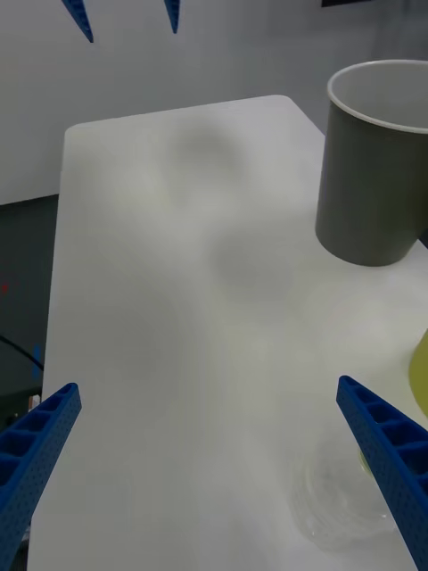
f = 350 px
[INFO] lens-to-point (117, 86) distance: 162.9 centimeters
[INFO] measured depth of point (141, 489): 35.9 centimeters
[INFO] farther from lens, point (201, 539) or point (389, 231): point (389, 231)
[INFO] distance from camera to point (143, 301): 52.2 centimeters
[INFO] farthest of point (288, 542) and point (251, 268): point (251, 268)
